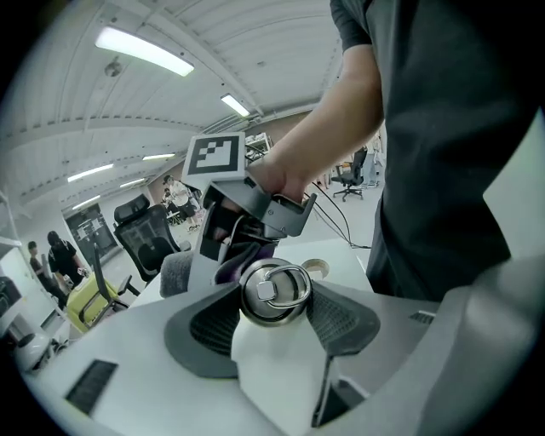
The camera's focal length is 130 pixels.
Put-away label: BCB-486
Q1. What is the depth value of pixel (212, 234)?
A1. 4.7 inches

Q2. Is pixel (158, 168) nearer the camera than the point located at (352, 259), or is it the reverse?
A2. the point located at (352, 259)

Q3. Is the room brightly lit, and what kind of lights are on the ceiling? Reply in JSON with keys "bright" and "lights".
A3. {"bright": true, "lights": "long white strip lights"}

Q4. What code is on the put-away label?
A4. BCB-486

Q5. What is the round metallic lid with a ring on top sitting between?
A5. It is between the two dark, ridged fingers of the gripper.

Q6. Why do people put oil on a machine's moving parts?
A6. Oil reduces friction, so the parts move smoothly and wear out more slowly.

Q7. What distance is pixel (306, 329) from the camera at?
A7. 5.7 inches

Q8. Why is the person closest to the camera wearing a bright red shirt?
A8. The shirt is dark, not red.

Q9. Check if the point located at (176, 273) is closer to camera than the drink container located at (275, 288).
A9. no

